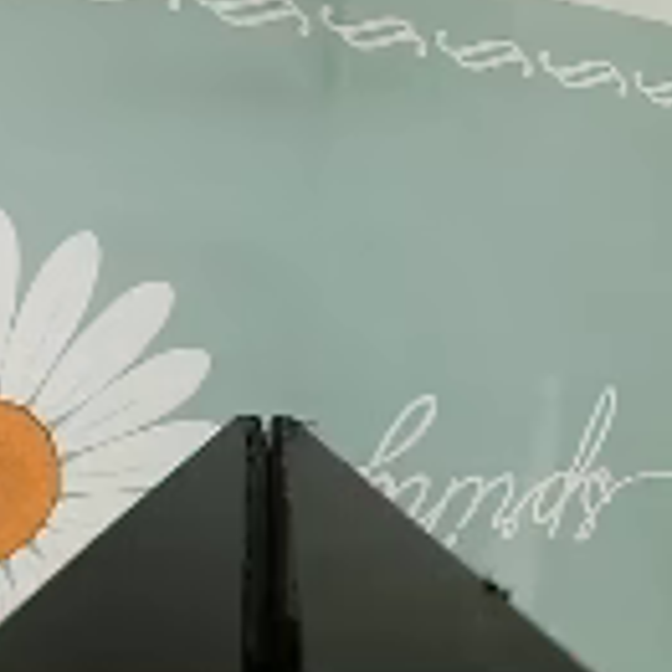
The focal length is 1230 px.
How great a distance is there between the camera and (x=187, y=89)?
27.8 centimetres

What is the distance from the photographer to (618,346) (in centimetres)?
35.6

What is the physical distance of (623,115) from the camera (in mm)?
349

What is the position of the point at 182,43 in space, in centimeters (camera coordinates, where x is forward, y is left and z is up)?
(27.7, 3.5, 6.7)

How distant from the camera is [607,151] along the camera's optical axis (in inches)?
13.67

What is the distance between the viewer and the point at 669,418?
1.214 ft

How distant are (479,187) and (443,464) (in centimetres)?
7.4

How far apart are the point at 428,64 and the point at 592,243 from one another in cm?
7.4

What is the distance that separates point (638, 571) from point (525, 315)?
90mm

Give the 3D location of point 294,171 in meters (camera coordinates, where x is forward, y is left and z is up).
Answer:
(0.295, 0.010, 0.040)

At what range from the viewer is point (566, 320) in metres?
0.345

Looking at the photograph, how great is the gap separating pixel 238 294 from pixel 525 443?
9.9cm

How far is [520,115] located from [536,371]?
0.070m

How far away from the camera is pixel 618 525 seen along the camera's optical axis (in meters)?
0.364

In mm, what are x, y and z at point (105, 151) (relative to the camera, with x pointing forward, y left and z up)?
(270, 51, 41)

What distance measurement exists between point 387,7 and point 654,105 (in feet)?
0.309

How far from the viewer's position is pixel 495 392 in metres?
0.334

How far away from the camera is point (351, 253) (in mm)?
306
